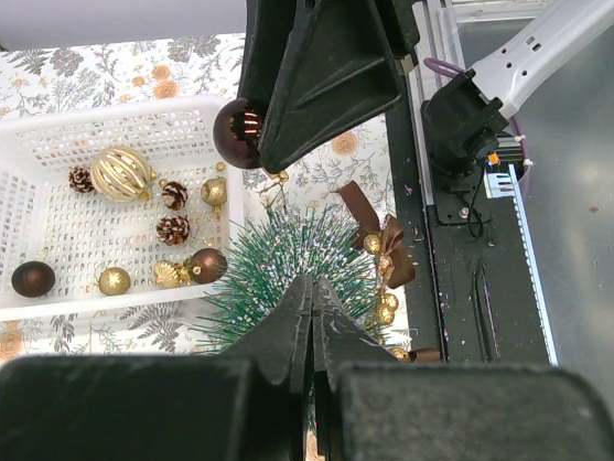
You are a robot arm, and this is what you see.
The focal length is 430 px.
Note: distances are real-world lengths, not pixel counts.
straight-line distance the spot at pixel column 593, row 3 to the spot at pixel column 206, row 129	46 centimeters
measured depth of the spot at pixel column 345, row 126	22 centimeters
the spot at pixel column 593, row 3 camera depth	41 centimeters
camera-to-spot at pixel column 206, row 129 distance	59 centimeters
